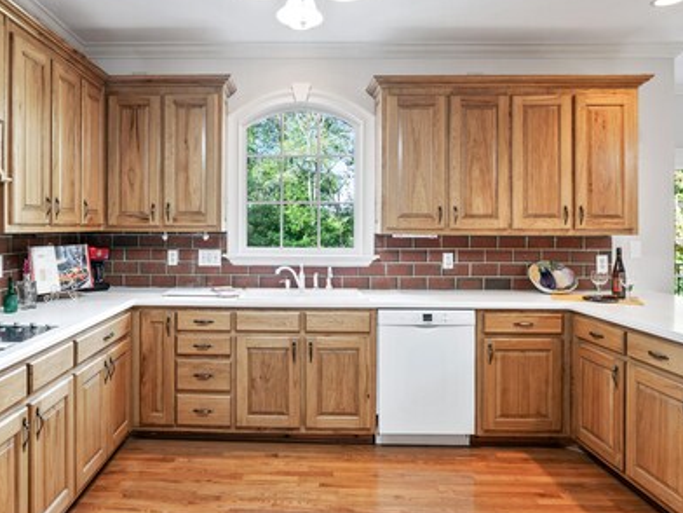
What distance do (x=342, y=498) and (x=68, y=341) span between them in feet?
5.00

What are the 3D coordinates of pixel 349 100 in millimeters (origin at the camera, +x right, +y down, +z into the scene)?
(40, -1129, 3930)

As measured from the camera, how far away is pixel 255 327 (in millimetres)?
3322

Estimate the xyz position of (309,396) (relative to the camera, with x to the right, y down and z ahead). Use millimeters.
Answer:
(-214, 853, 3369)

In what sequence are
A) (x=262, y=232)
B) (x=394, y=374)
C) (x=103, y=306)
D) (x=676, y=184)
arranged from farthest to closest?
(x=676, y=184) > (x=262, y=232) > (x=394, y=374) > (x=103, y=306)

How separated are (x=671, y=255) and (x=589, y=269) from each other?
2.01 feet

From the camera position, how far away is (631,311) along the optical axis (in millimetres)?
3156

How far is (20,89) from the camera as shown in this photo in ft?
7.65

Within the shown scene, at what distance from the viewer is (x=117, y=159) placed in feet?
11.3

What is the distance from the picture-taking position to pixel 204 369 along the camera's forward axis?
10.9ft

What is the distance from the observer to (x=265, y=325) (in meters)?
3.33

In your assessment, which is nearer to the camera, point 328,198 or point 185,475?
point 185,475

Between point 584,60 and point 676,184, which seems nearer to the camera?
point 584,60

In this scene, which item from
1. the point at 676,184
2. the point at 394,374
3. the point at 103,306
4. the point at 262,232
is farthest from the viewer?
the point at 676,184

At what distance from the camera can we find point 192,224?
3530 mm

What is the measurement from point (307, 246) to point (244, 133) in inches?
37.6

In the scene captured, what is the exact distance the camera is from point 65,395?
2259 mm

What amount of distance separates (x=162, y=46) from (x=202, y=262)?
5.16 ft

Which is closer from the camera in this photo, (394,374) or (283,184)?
(394,374)

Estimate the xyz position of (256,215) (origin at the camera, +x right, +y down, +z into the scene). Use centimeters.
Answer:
(-65, -31, 402)

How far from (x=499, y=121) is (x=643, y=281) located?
1.65 metres

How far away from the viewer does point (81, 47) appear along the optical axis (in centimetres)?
367

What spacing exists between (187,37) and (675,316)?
3312 mm
